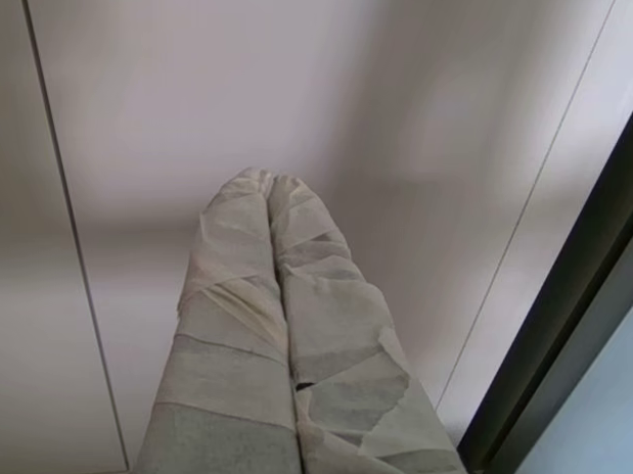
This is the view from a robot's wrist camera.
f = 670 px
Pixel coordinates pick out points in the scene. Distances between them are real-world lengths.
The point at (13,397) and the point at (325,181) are 49.2cm apart.
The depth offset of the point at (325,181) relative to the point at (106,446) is -29.6cm.
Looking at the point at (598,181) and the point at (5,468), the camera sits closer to the point at (598,181).
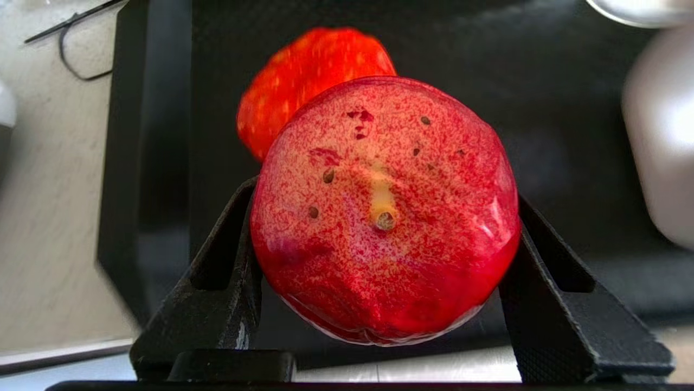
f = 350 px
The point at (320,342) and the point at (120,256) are 11.2cm apart.
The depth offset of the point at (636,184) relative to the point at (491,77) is -2.6cm.
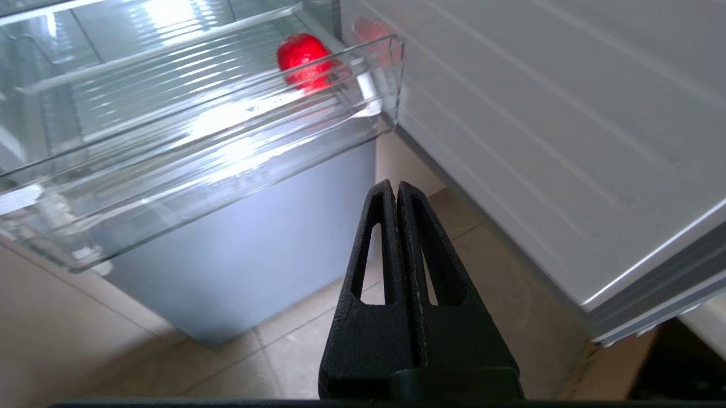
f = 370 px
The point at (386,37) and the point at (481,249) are 106.3cm apart.
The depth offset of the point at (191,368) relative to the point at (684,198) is 92.9cm.
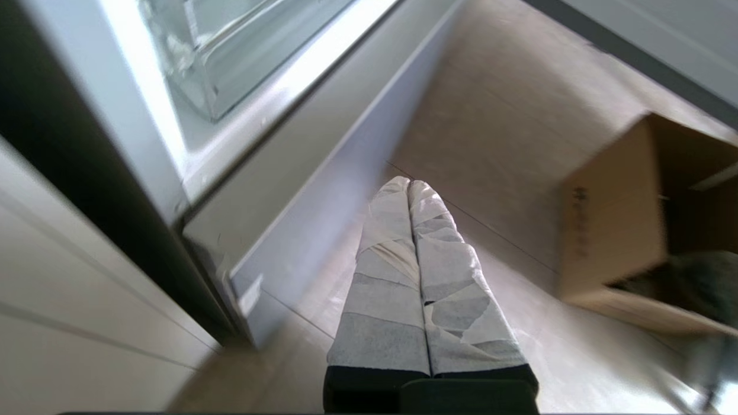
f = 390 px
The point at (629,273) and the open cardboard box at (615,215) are 21.3cm apart.
